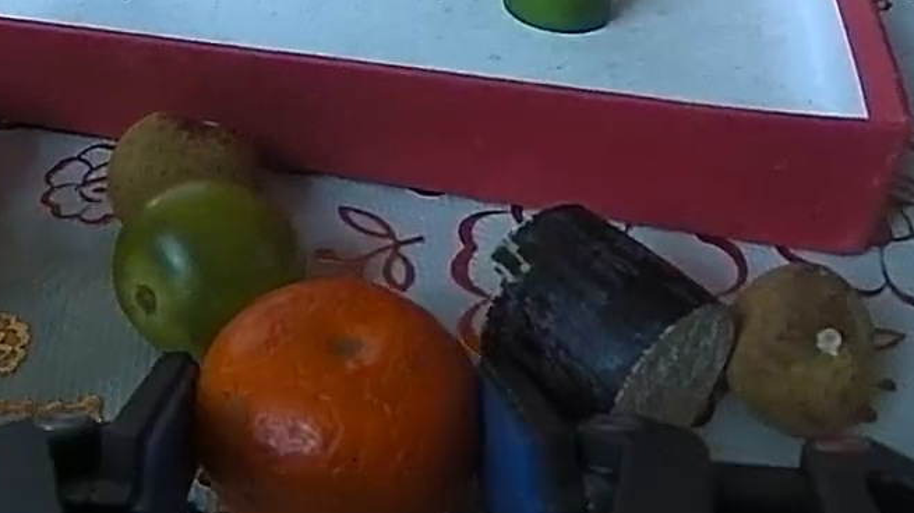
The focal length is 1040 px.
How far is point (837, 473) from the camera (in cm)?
7.9
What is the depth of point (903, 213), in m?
0.213
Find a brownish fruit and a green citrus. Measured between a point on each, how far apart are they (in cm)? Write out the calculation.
Brownish fruit: at (177, 162), depth ~ 20.0 cm
Green citrus: at (203, 262), depth ~ 17.4 cm
Offset in the image plane ~ 1.8 cm
Depth offset = 20.0 - 17.4 = 2.6 cm
Total distance = sqrt(offset in the image plane**2 + depth offset**2) = sqrt(1.8**2 + 2.6**2) = 3.2 cm
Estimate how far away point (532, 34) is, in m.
0.278
